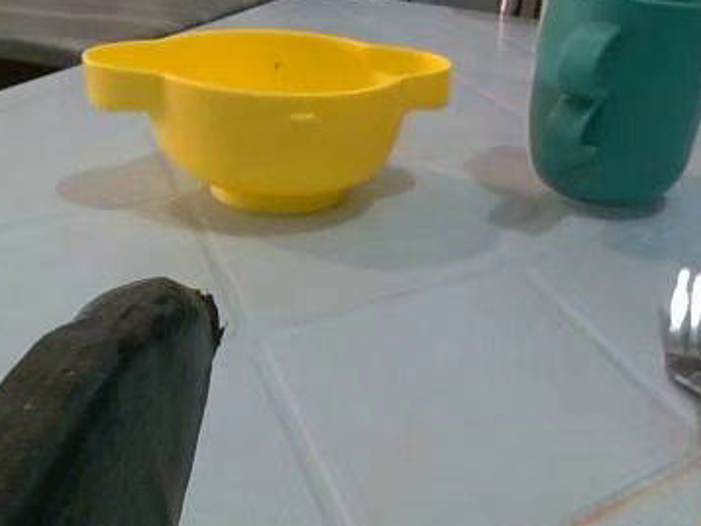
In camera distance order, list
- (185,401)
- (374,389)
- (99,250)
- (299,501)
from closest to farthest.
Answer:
(185,401) < (299,501) < (374,389) < (99,250)

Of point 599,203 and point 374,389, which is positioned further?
point 599,203

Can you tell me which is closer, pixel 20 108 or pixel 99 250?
pixel 99 250

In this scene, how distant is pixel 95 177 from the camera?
353 millimetres

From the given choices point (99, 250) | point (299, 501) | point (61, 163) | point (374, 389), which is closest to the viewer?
point (299, 501)

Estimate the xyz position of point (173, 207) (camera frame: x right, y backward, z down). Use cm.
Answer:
(-7.1, -32.9, -2.2)

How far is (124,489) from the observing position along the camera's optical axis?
74mm

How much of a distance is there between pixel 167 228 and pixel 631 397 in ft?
0.597

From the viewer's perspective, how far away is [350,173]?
1.012 ft

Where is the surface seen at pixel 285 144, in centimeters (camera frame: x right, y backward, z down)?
(-2.3, -29.1, -4.3)

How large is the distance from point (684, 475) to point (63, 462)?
17.3 centimetres

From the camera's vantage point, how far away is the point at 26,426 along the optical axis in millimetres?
65

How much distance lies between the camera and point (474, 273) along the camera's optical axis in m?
0.288

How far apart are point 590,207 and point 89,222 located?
0.210 metres

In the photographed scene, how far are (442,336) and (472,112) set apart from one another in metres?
0.252

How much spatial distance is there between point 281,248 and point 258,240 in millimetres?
10

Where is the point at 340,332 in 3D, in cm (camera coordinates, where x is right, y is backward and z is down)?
(-0.3, -24.9, 2.2)

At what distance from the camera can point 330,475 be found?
0.627 feet

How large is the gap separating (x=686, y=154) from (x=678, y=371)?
0.443 feet

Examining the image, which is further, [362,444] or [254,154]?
[254,154]

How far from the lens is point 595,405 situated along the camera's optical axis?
21.8cm

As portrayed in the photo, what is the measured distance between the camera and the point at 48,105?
17.45 inches

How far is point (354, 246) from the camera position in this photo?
11.95 inches
